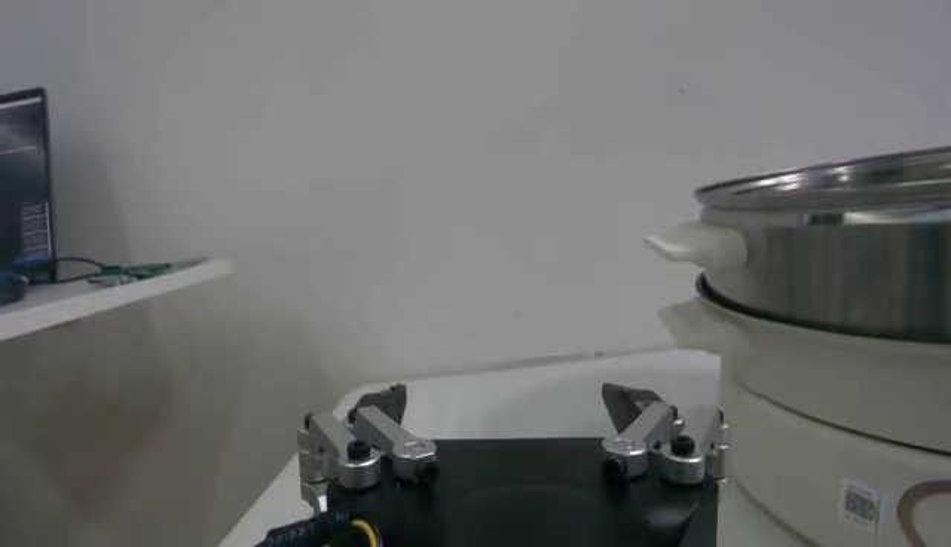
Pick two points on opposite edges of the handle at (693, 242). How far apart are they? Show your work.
Actual size ≈ 6.0 cm
Edges: (660, 234), (746, 256)
Size in pixels = √((746 − 660)² + (256 − 234)²) = 89 px
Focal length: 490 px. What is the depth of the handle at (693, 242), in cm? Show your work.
Depth = focal length × actual size ÷ size in pixels = 490 × 6.0 ÷ 89 = 33.0 cm
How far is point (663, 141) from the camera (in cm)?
60.9
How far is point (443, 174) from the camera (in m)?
0.651
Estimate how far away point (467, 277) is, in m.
0.672
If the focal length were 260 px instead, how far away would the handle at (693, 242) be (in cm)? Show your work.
Depth = focal length × actual size ÷ size in pixels = 260 × 6.0 ÷ 89 = 17.5 cm
